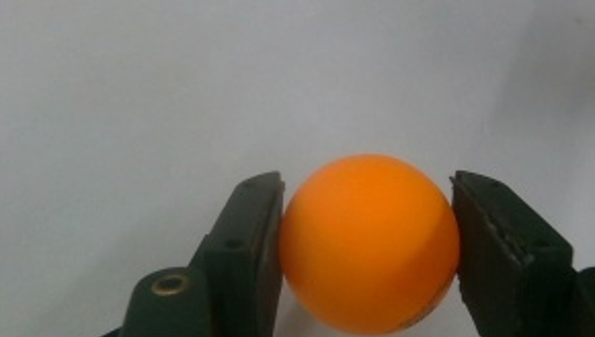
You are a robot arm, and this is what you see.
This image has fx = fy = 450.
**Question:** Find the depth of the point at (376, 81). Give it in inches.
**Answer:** 7.7

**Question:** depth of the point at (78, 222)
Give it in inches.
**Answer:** 5.6

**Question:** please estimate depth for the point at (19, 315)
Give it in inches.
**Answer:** 4.9

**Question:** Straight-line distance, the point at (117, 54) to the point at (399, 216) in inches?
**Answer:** 5.8

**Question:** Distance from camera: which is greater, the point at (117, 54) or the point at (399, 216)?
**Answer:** point at (117, 54)

